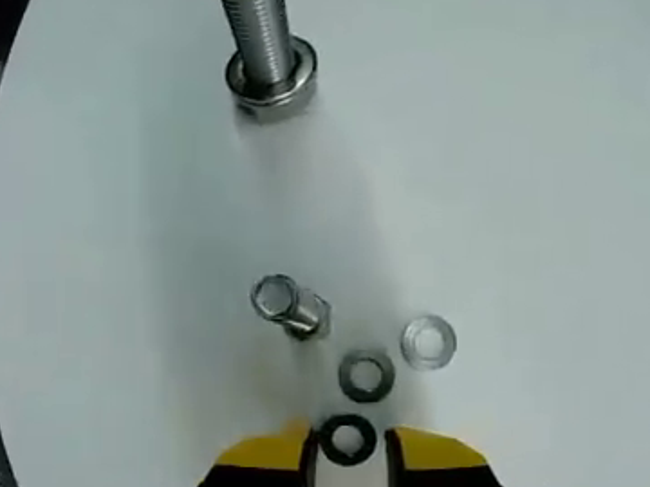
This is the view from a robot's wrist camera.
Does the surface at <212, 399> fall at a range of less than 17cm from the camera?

Yes

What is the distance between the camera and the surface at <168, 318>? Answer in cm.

About 13.6cm

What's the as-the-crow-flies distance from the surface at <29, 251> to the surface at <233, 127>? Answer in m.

About 0.120m

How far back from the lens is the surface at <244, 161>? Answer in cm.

About 14.9cm

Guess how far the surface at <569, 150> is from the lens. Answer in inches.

About 5.7in

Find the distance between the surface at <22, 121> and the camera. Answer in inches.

About 6.6in

